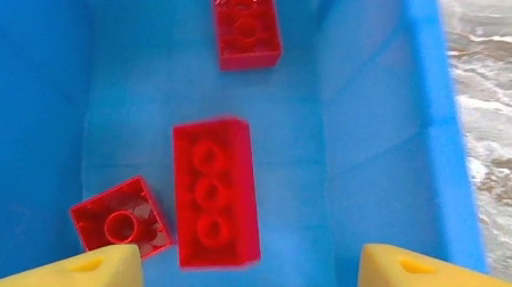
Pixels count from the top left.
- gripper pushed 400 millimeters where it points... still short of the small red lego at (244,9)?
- No.
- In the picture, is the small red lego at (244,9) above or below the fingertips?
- Above.
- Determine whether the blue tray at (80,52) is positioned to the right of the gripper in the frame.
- No.
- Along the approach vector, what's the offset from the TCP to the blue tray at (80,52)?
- 0.144 meters.
